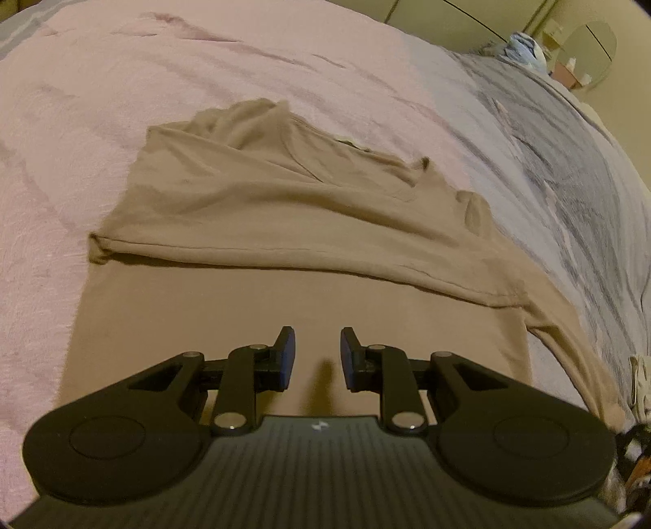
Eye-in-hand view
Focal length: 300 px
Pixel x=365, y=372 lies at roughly 9.8 centimeters from the camera.
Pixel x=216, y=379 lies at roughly 8.9 centimeters from the camera.
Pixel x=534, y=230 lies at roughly 41.7 centimeters from the camera.
